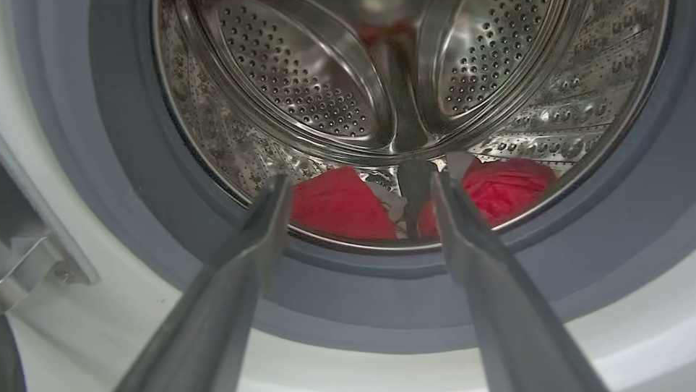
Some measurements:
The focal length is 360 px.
the clothes near (342, 205)/the spot at (458, 27) farther from lens	the spot at (458, 27)
which farther the spot at (665, 96) or the spot at (18, 93)	the spot at (665, 96)
depth reading for the spot at (553, 6)	463 mm
farther from camera (the spot at (657, 170) vs the spot at (538, 194))	the spot at (538, 194)
direct distance the spot at (665, 96)–the spot at (18, 93)	330 mm
camera-to-spot at (684, 360) distance	236 mm
the clothes near (342, 205) ↔ the spot at (538, 194) distance	196 mm
